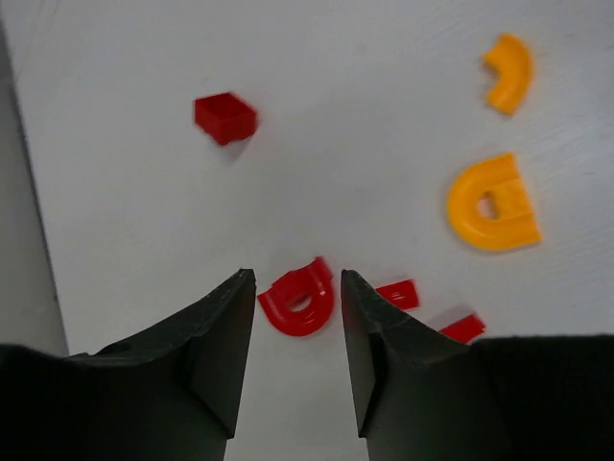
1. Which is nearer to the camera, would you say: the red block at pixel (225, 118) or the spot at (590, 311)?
spot at (590, 311)
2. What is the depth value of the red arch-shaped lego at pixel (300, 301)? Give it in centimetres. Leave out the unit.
23.7
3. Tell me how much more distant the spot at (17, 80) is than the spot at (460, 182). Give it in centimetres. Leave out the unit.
22.9
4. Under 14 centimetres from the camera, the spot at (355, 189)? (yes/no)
no
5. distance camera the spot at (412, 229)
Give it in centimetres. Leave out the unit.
21.9
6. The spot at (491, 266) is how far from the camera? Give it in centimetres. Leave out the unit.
19.9
